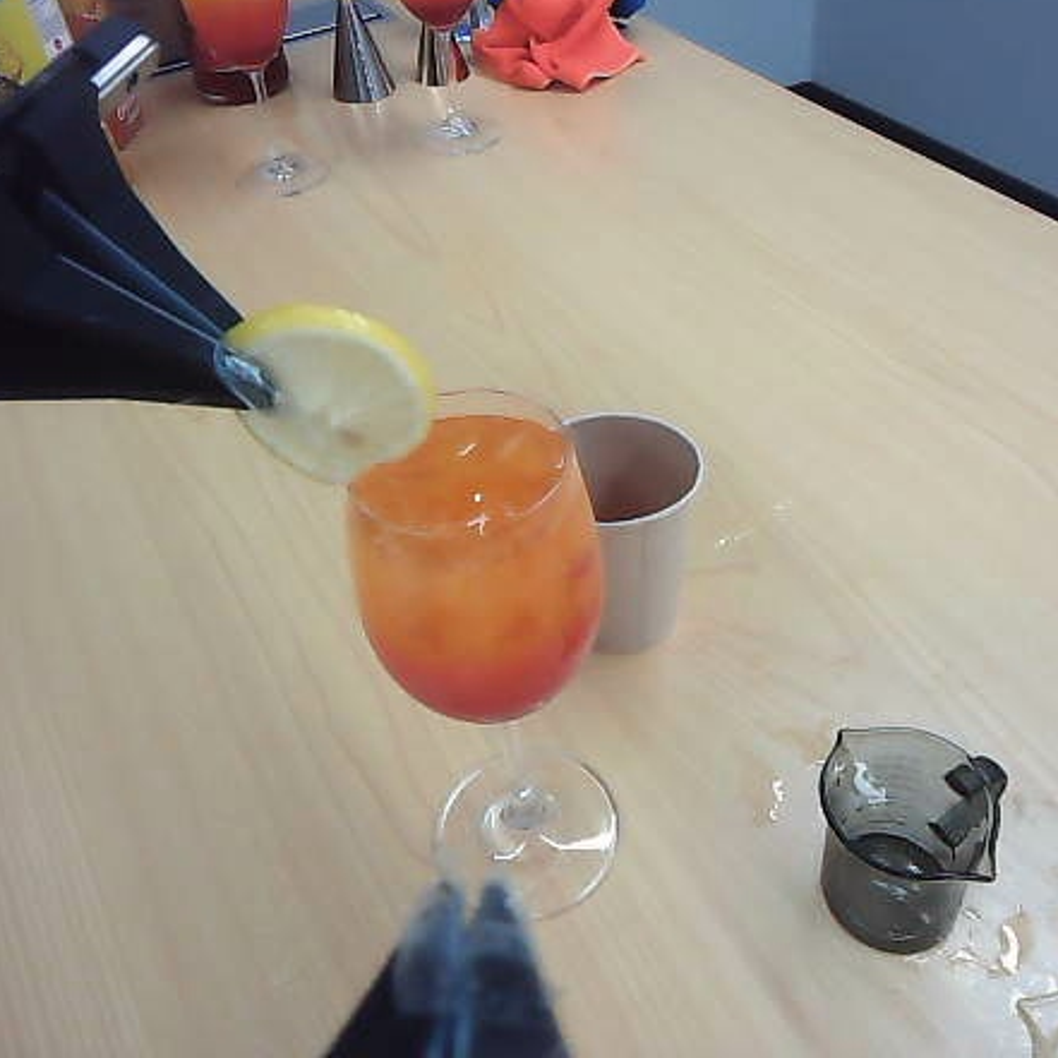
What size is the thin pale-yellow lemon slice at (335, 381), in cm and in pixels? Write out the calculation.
Physical size: about 4.8 cm
Endpoints: (246, 426), (409, 344)
Apparent size = sqrt((409 - 246)^2 + (426 - 344)^2) = 182 px
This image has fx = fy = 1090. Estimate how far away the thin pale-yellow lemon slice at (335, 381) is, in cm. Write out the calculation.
Depth = focal length * physical size / apparent size = 1090 * 4.8 / 182 = 28.7 cm
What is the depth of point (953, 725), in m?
0.465
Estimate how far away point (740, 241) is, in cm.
78.0
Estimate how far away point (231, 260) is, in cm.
80.9
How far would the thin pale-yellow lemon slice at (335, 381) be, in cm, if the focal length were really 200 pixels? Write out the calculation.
Depth = focal length * physical size / apparent size = 200 * 4.8 / 182 = 5.3 cm
